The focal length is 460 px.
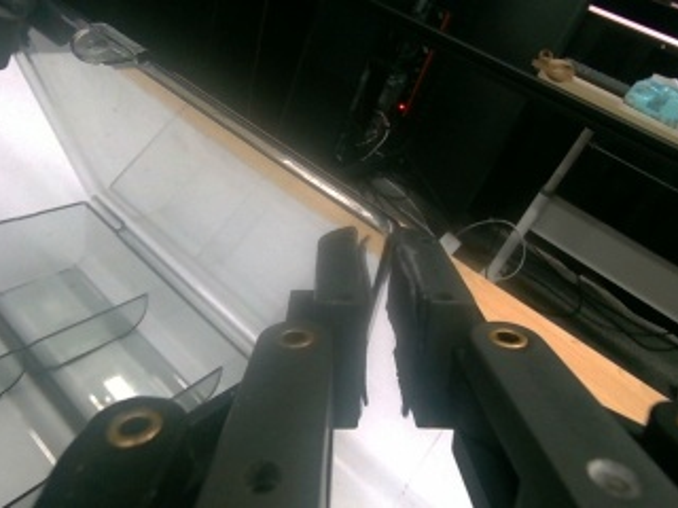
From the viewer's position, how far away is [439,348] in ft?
0.254

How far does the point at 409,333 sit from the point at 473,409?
0.019 metres

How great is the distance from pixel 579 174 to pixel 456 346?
1545 millimetres

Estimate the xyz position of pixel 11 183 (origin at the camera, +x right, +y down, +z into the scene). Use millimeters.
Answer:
(-222, -48, 309)

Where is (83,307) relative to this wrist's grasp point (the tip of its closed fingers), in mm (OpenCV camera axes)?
(-148, 23, 137)

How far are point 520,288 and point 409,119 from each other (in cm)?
82.8

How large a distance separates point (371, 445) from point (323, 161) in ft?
4.987

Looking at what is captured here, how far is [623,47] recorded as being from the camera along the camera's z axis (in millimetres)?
1283

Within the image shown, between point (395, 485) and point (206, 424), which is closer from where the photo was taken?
point (206, 424)

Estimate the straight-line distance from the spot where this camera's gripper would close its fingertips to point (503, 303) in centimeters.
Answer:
33.1

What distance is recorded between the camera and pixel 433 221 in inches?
73.71

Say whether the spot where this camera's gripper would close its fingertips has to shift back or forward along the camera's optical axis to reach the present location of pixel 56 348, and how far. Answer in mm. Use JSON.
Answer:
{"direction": "forward", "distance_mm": 112}

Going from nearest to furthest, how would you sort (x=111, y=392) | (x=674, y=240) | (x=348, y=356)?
(x=348, y=356), (x=111, y=392), (x=674, y=240)

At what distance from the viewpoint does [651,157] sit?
2.817 feet

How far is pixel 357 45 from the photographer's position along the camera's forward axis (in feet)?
4.797

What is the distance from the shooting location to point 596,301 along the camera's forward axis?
179.9cm

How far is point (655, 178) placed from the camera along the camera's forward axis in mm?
1315

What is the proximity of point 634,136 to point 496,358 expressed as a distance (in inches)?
38.44

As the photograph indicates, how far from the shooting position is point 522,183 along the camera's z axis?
1512 mm

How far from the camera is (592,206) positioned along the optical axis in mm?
1435

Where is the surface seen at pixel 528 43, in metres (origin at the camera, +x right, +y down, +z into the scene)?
(0.585, -0.651, 1.415)

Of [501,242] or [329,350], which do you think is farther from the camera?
[501,242]

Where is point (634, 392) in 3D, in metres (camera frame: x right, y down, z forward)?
(0.240, 0.113, 0.372)

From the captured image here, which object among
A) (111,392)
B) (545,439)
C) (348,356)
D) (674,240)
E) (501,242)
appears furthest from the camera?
(501,242)

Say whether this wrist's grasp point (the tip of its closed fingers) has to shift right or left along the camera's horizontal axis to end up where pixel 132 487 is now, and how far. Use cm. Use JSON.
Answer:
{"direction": "left", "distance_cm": 3.0}

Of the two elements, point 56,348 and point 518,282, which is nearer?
point 56,348
